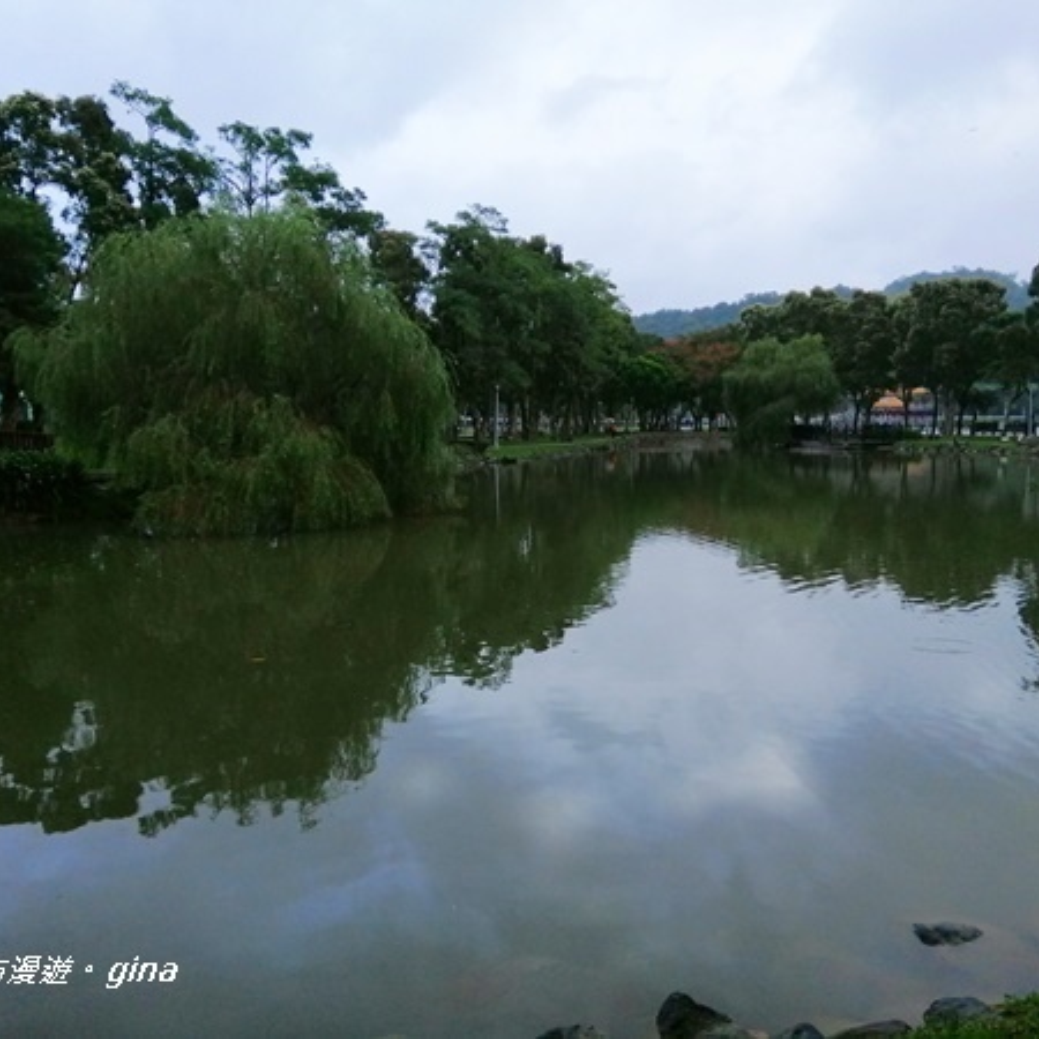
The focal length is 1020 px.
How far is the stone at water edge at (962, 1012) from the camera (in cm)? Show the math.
Endpoints: (923, 1015), (993, 1008)
True span ≈ 25.0 cm
Span in pixels = √((993 − 923)² + (1015 − 1008)²) = 70 px
Depth = focal length × true span ÷ span in pixels = 1020 × 25.0 ÷ 70 = 364.3 cm
